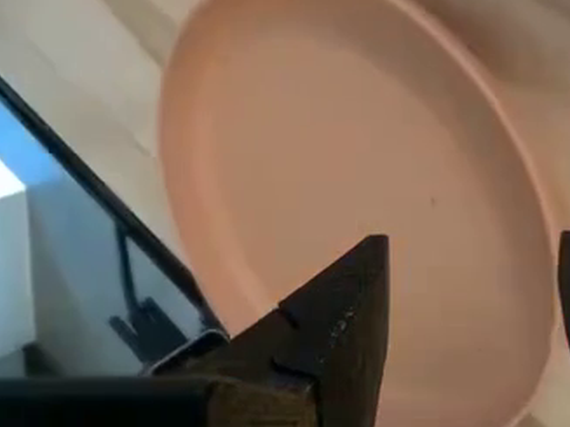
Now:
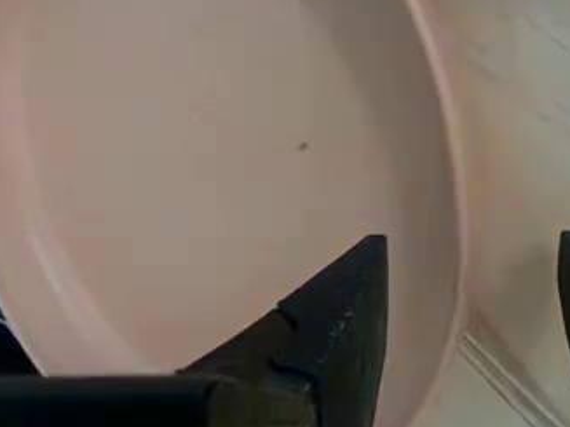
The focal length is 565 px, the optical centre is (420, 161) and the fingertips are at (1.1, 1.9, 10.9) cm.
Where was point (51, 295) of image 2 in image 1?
[253, 311]
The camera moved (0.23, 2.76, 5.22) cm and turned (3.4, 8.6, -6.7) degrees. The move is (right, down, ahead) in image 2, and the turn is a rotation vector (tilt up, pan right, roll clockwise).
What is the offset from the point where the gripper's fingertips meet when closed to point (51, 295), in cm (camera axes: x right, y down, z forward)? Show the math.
Same point in image 1: (253, 311)
Lens distortion: small
Without the rotation = (253, 311) rotated by (-3.4, -8.6, 6.7) degrees = (132, 330)
Shift in x = 132 - 51 = 81 px
Pixels from centre = 132 - 420 = -288 px
Depth = (focal length * move right - pixels from centre * move ahead) / shift = (565 * 0.23 - (-288) * 5.22) / 81 = (129.95 - (-1503.36)) / 81 = 1633.31 / 81 = 20.2 cm
Right of the camera ≈ -13.4 cm
Down from the camera ≈ 4.8 cm
Offset = (right, down, depth) - fingertips = (-13.4, 4.8, 20.2) - (1.1, 1.9, 10.9) = (-14.5, 2.9, 9.3) cm
Between the fingers? no
